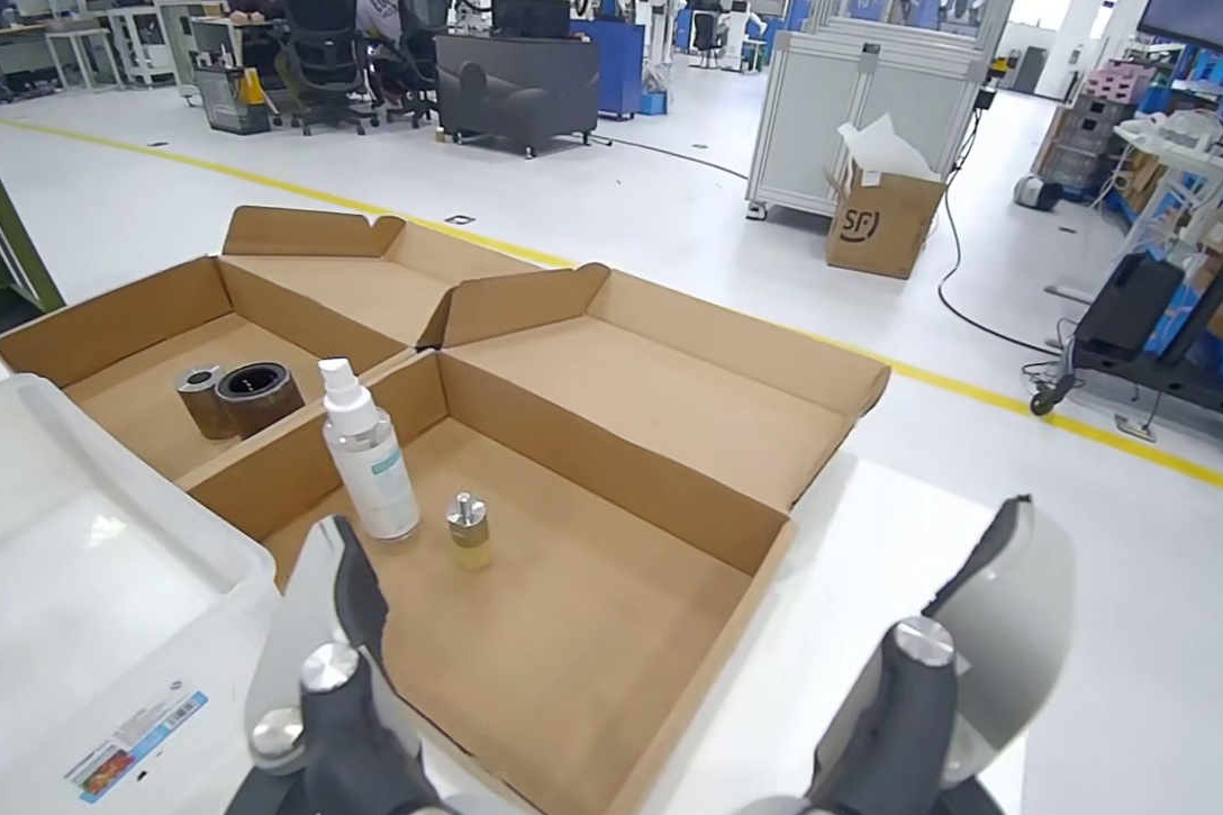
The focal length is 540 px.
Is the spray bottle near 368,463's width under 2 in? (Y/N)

Y

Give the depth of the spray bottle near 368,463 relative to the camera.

Around 0.333 m.

